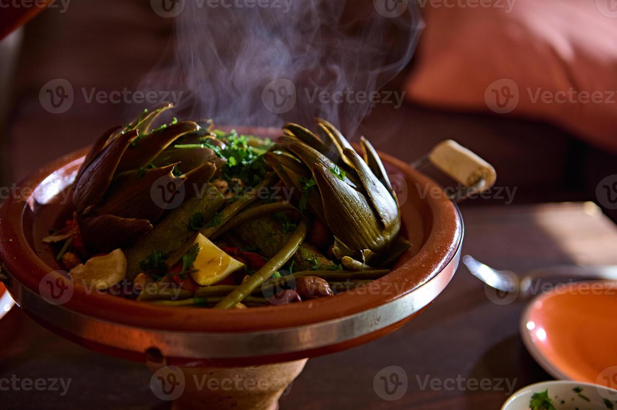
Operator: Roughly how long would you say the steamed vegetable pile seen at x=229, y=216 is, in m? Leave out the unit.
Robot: 0.220
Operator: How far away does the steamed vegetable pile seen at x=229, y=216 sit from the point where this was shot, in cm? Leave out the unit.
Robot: 51.5
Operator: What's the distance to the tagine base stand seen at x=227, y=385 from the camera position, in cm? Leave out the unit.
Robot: 50.8
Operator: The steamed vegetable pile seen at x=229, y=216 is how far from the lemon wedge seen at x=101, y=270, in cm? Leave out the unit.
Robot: 8.5
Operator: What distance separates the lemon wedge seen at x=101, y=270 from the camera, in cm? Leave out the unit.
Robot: 48.5
